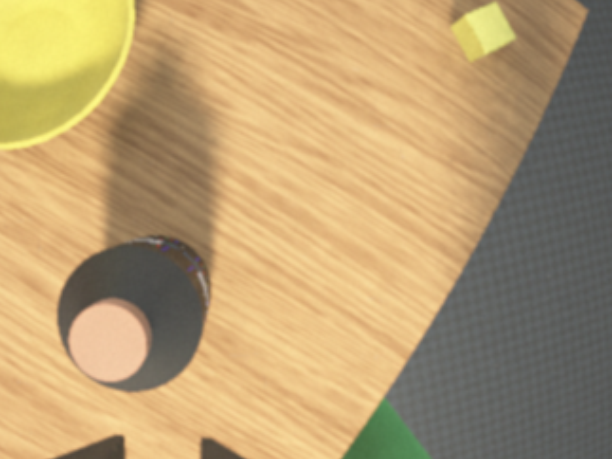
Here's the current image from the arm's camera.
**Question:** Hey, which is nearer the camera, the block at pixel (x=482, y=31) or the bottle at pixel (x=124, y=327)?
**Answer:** The bottle, I think.

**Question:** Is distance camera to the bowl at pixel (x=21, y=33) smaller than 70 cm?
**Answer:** Yep.

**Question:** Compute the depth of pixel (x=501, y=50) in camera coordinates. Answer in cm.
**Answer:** Close to 35.8 cm.

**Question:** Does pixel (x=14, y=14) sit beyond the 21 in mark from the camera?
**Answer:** Nope.

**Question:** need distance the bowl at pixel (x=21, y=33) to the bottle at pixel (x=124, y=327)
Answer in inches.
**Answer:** I'd say 9.1 in.

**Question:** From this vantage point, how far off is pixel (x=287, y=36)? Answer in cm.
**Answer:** That's 33.8 cm.

